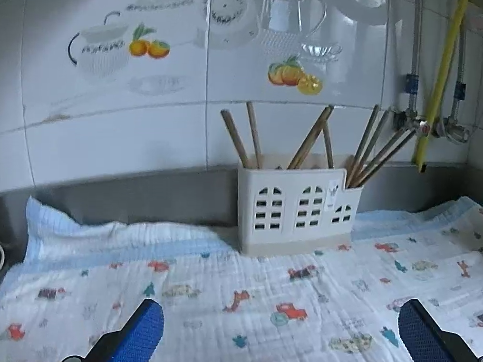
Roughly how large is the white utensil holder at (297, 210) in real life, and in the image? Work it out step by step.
Real span ≈ 19.4 cm
Edges: (238, 212), (360, 197)
Apparent span = sqrt((360 - 238)^2 + (212 - 197)^2) = 123 px
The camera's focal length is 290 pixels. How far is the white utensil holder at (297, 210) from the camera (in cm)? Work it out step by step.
Depth = focal length * real span / apparent span = 290 * 19.4 / 123 = 45.7 cm
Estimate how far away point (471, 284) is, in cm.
39.7
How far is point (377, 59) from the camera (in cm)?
47.9
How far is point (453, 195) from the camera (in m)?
0.67
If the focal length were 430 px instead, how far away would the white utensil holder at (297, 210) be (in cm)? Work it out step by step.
Depth = focal length * real span / apparent span = 430 * 19.4 / 123 = 67.8 cm
